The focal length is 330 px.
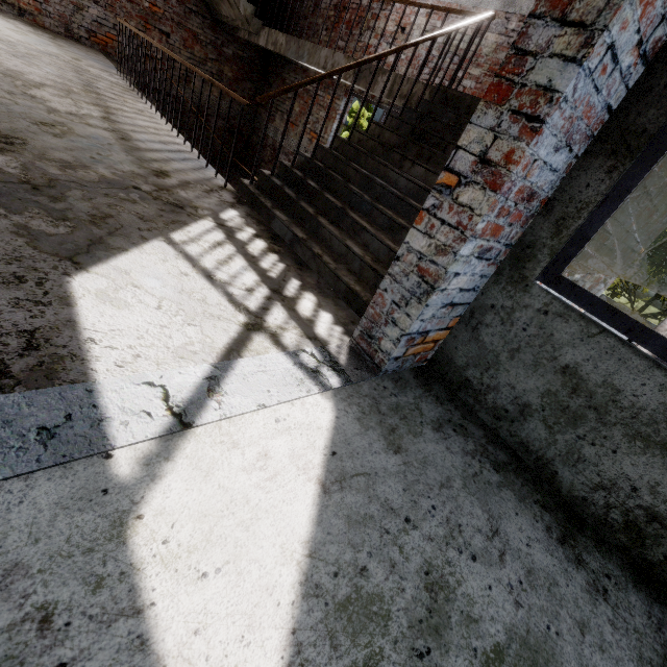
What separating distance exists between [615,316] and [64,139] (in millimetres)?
4127

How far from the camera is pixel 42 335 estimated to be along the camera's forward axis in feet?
4.19

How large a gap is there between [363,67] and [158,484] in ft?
20.5

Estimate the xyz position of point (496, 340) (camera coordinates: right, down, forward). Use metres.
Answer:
(0.95, 0.04, 1.94)

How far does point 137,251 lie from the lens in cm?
196

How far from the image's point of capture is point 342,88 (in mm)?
7605

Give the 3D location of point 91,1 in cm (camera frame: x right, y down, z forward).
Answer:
(-510, -699, 702)

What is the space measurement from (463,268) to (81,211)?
228 centimetres

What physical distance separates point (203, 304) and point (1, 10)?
9591 mm

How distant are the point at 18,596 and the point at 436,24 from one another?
27.3 ft

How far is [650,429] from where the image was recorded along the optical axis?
4.87ft

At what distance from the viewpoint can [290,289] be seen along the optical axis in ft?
7.68

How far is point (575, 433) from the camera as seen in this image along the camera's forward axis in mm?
1694

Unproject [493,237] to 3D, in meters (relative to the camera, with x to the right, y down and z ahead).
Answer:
(0.78, -0.47, 1.62)

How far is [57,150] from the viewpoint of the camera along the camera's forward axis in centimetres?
261

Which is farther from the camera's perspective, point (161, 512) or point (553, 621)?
point (553, 621)

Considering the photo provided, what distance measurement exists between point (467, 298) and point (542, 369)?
54 cm

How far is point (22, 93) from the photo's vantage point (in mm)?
3311

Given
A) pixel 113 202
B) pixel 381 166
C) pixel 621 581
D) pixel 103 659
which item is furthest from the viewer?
pixel 381 166

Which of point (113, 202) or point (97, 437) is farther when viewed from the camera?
point (113, 202)

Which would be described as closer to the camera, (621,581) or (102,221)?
(621,581)

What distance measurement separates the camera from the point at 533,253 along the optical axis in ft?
5.78

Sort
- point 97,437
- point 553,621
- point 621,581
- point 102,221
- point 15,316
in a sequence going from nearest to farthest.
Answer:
point 97,437
point 553,621
point 15,316
point 621,581
point 102,221
